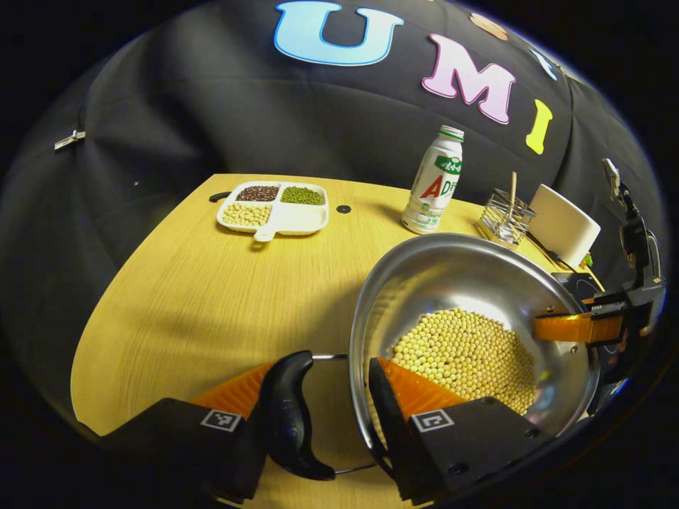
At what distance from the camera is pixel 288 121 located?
434mm

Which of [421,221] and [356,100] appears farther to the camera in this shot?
[356,100]

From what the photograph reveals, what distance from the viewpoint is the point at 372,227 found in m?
0.348

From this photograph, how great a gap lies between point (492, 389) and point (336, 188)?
1.531 feet

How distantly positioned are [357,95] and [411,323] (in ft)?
1.846

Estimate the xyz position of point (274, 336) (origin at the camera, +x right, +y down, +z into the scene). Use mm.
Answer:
(-53, 77, 170)

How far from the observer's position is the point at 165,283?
18.1 cm

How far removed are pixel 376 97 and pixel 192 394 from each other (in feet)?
2.238

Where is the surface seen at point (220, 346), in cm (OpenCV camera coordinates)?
(-9.5, 8.4, 14.9)

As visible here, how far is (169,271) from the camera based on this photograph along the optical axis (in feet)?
0.638

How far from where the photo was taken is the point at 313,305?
0.678 feet

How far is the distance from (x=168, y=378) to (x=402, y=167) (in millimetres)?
679

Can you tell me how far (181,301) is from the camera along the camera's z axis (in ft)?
0.563

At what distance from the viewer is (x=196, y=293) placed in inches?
7.25

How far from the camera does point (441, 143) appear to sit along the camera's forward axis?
0.269 meters

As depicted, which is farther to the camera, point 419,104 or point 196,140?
point 419,104

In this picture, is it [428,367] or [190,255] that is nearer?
[428,367]
